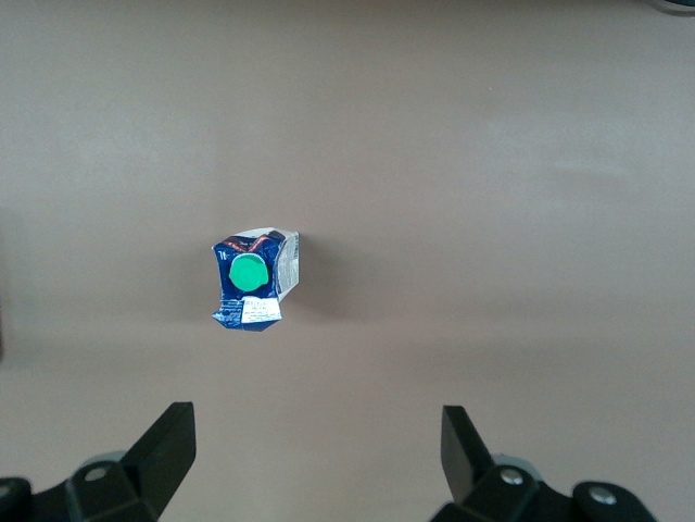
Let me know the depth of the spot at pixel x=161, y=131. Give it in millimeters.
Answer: 536 millimeters.
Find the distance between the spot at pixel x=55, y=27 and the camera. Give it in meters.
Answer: 0.513 meters.
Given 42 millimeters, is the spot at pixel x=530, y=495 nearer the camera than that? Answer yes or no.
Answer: No.
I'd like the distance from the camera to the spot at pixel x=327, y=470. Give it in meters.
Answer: 0.614 meters.
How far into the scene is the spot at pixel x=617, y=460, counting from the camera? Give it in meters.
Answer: 0.635 meters.
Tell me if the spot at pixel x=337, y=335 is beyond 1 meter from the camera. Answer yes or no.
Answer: No.
